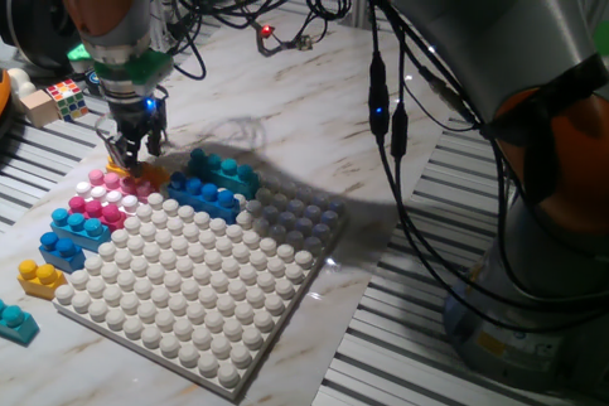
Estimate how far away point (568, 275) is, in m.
0.64
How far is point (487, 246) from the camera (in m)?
0.72
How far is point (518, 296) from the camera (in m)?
0.67
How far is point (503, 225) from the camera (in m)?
0.70
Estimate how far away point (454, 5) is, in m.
0.49
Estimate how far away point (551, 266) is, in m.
0.64
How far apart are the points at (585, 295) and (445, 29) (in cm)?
33.7
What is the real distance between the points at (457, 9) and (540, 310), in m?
0.36
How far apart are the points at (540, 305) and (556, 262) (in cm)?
5.2
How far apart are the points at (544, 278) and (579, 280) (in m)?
0.04
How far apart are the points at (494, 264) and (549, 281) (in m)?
0.07
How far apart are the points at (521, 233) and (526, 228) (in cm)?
0.8
